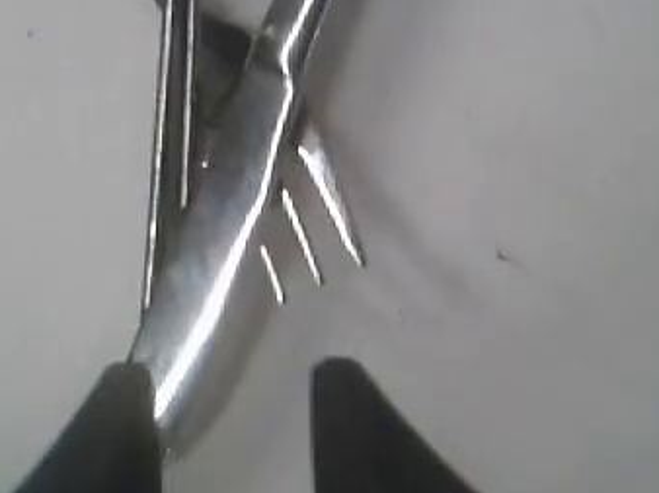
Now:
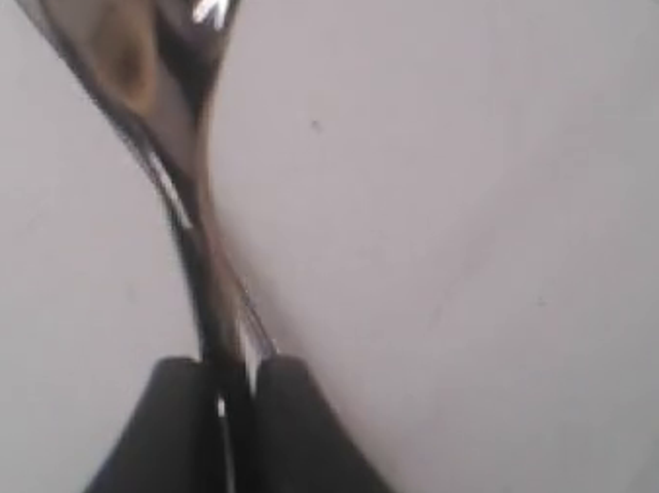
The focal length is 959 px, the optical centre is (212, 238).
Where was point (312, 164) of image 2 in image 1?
out of view
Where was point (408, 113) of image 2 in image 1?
out of view
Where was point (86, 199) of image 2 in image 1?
out of view
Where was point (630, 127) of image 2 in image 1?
out of view
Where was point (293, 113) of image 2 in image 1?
out of view
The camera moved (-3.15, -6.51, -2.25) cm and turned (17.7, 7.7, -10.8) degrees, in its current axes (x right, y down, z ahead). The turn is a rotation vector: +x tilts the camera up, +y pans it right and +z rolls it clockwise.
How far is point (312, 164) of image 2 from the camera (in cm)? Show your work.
Match in image 1: out of view, so can't triangulate
Estimated depth ≈ 21.3 cm
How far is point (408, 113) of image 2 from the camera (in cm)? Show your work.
Match in image 1: out of view, so can't triangulate
Estimated depth ≈ 21.1 cm
